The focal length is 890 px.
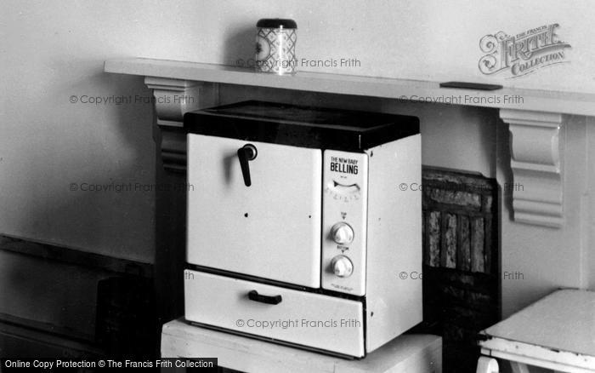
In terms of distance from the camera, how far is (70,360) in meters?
3.12

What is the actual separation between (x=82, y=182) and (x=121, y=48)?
1.74 ft

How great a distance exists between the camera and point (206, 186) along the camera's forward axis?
229cm

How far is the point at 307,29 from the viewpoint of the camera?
2.56m

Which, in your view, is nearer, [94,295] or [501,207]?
[501,207]

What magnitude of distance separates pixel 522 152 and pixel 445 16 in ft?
1.36

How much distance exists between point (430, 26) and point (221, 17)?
0.70 meters

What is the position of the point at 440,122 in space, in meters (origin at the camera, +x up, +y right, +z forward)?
(0.17, 0.39, 2.39)

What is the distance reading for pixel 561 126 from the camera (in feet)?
7.13

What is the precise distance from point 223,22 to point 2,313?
1.53 metres

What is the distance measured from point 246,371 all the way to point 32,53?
157cm

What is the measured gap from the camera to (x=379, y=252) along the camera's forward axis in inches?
84.9

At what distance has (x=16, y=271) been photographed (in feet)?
11.2

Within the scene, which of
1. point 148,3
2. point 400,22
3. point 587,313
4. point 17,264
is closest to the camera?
point 587,313

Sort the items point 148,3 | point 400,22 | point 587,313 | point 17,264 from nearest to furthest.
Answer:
point 587,313
point 400,22
point 148,3
point 17,264

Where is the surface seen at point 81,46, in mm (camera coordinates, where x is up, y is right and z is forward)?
(479, -742, 3047)

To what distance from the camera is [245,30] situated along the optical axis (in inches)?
105

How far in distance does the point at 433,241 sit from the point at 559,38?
64cm

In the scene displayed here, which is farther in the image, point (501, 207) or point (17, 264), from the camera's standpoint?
point (17, 264)

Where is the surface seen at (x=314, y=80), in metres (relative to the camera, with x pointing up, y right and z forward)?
(0.28, 0.04, 2.37)

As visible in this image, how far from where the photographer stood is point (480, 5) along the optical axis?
225cm

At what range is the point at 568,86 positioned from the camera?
2.17 m

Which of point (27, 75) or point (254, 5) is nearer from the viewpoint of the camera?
point (254, 5)
